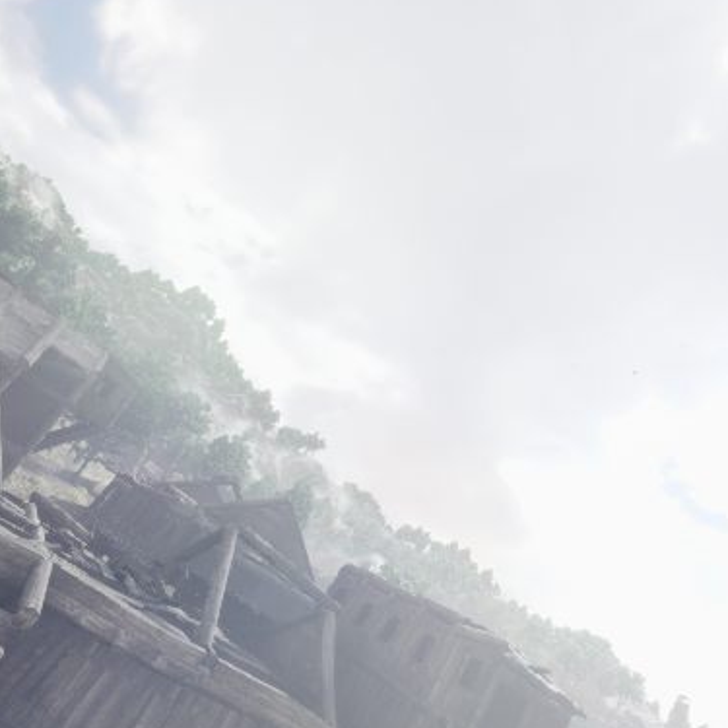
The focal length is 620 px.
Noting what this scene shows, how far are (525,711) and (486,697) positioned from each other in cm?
219

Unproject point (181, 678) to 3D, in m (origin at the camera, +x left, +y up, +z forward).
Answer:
(4.34, -7.90, 16.78)

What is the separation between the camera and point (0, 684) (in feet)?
49.8

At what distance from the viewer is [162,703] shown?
54.5 feet

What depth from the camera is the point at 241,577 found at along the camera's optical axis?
119 feet

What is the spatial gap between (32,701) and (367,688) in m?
11.3

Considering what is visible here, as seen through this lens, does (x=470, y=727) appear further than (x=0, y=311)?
No

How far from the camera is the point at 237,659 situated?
19687 mm

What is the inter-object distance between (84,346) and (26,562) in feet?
61.9

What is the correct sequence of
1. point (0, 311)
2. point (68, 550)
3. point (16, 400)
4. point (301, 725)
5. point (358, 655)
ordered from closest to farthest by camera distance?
point (301, 725)
point (68, 550)
point (358, 655)
point (0, 311)
point (16, 400)

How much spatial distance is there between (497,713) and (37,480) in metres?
32.8

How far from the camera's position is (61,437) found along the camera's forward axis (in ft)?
108

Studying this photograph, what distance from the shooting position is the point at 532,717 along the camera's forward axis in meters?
25.3

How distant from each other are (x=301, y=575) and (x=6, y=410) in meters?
17.5

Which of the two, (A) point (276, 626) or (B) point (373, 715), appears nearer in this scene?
(B) point (373, 715)

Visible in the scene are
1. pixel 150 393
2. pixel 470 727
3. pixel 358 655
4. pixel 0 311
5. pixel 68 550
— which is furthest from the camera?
pixel 150 393

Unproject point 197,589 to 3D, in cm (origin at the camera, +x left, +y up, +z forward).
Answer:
(581, -829, 2444)

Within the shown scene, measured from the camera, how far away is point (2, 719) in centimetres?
1512

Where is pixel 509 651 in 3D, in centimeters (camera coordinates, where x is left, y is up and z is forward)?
(-583, -1113, 2369)

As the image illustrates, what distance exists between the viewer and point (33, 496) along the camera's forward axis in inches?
962

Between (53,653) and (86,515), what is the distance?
90.1ft

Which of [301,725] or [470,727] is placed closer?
[301,725]

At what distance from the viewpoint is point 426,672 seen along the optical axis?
69.5ft
